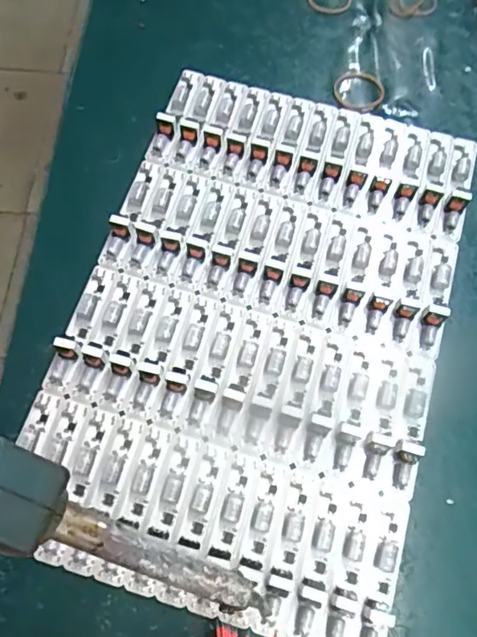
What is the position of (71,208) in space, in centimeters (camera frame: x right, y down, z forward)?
(-9.8, -6.4, 31.3)

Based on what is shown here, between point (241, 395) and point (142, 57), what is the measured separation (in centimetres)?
24.4

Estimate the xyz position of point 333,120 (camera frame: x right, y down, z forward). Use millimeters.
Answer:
(60, -124, 334)

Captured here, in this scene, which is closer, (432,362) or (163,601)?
(163,601)

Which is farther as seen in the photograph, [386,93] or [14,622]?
[386,93]

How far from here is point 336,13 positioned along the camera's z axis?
368 millimetres

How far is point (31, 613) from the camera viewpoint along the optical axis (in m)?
0.23

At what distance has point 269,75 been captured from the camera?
351mm

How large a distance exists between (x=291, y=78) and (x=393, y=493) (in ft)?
0.86

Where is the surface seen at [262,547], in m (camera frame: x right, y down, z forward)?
(0.011, 0.108, 0.243)

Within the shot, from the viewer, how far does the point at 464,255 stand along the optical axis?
11.90 inches

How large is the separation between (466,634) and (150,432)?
173mm

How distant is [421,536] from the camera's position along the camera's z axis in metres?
0.25

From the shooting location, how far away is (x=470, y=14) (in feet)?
1.23

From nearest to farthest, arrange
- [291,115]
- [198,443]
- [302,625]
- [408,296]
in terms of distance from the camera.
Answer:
[302,625] < [198,443] < [408,296] < [291,115]

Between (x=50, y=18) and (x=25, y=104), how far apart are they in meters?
0.23

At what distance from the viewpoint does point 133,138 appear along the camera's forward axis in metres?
0.34

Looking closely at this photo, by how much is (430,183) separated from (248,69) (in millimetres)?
141

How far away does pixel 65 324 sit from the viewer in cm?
28.4

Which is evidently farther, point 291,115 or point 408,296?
point 291,115

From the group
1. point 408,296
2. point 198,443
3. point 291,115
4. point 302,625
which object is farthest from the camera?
point 291,115

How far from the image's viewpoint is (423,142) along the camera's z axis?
32.8 cm

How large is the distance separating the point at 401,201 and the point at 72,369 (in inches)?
8.18
